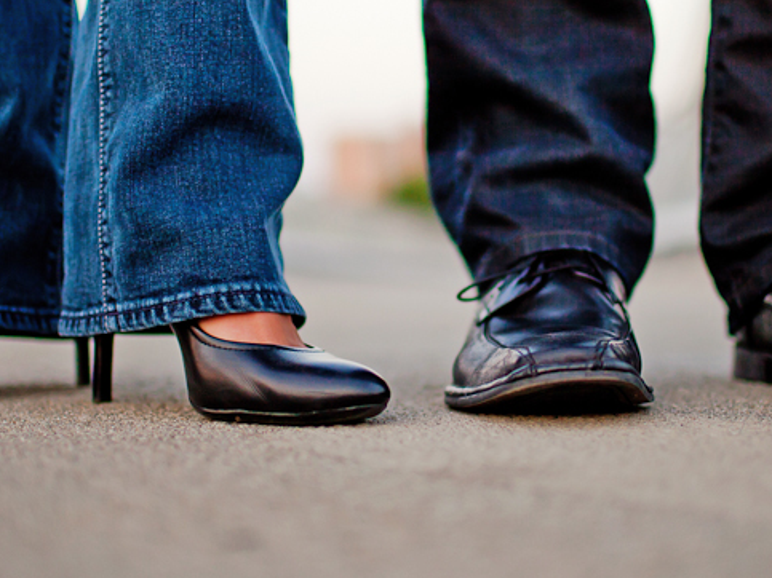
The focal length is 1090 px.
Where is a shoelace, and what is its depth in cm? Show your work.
Location: (533, 280)
Edge pixels: (457, 291), (608, 280)
Apparent size = √((608 − 457)² + (291 − 280)²) = 151 px
True size ≈ 11.8 cm
Depth = focal length × true size ÷ apparent size = 1090 × 11.8 ÷ 151 = 85.2 cm
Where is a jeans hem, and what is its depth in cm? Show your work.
Location: (179, 310)
Edge pixels: (58, 323), (294, 297)
Apparent size = √((294 − 58)² + (323 − 297)²) = 237 px
True size ≈ 16.7 cm
Depth = focal length × true size ÷ apparent size = 1090 × 16.7 ÷ 237 = 76.8 cm
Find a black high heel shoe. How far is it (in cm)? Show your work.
Location: (262, 380)
Edge pixels: (93, 358), (390, 396)
Apparent size = √((390 − 93)² + (396 − 358)²) = 299 px
True size ≈ 20.0 cm
Depth = focal length × true size ÷ apparent size = 1090 × 20.0 ÷ 299 = 72.9 cm
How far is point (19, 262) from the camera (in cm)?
93.5
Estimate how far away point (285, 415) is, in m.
0.72
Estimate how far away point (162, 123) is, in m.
0.76
